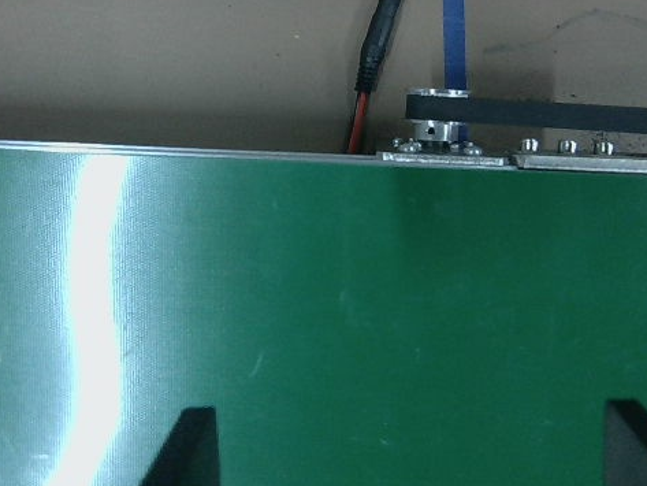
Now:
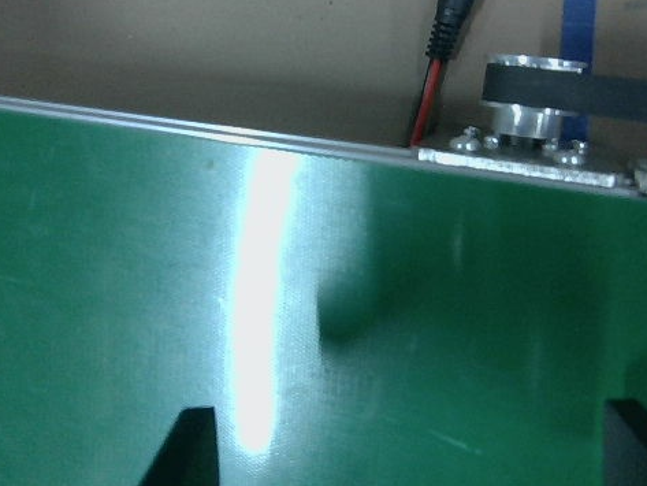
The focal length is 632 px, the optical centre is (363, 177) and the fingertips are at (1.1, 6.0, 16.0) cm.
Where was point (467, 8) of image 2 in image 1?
[381, 56]
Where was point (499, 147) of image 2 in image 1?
[422, 148]
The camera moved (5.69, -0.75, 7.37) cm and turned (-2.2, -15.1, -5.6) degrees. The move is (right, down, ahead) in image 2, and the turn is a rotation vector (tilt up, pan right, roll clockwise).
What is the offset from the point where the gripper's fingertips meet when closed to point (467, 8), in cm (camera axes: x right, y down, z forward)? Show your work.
Same point in image 1: (381, 56)
Lens distortion: small
With the camera's turn undone = (381, 56) rotated by (2.2, 15.1, 5.6) degrees = (568, 35)
Parallax in x = 568 - 467 = 101 px
Pixels from centre = 568 - 363 = 205 px
Depth = (focal length · move right - pixels from centre · move ahead) / parallax = (632 · 5.69 - 205 · 7.37) / 101 = (3596.08 - 1510.85) / 101 = 2085.23 / 101 = 20.6 cm
Right of the camera = (x - centre x) · depth / focal length = (467 - 363) · 20.6 / 632 = 3.4 cm
Down from the camera = (y - centre y) · depth / focal length = (8 - 177) · 20.6 / 632 = -5.5 cm
Offset = (right, down, depth) - fingertips = (3.4, -5.5, 20.6) - (1.1, 6.0, 16.0) = (2.3, -11.5, 4.6) cm
If I closed now, would that point be between the fingertips? no
